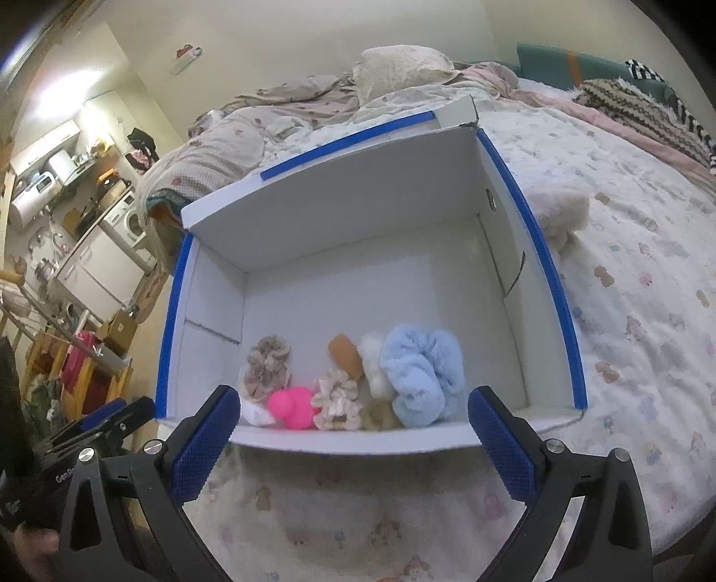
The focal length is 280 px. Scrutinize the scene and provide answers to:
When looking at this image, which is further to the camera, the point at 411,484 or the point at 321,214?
the point at 321,214

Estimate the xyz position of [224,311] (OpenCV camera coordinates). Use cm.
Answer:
(-16.8, 0.1, 32.5)

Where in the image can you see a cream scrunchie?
(336, 399)

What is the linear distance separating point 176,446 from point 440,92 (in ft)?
3.680

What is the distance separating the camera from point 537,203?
22.1cm

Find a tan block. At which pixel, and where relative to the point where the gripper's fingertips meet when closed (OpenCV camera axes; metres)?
(347,356), offset (-0.010, 0.009, 0.139)

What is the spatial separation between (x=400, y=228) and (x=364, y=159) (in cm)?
10.6

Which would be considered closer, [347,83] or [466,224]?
[466,224]

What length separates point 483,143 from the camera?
6.84 inches

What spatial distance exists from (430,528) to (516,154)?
23.87 inches

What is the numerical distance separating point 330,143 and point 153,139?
3457 millimetres

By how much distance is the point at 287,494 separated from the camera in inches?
8.77

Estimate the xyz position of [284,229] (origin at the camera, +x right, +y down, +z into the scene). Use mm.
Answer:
(-83, -93, 301)

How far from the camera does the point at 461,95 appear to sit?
680 mm

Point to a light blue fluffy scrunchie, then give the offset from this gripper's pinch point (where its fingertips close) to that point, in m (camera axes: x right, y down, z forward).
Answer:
[421,372], offset (0.048, 0.010, 0.072)

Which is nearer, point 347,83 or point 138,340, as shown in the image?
point 347,83

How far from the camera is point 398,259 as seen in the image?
0.981ft

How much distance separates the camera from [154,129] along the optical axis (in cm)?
219.2

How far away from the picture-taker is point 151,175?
0.663 metres

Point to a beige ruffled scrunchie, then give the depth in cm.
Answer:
[266, 365], 29.1 cm

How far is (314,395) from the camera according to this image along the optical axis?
248 mm
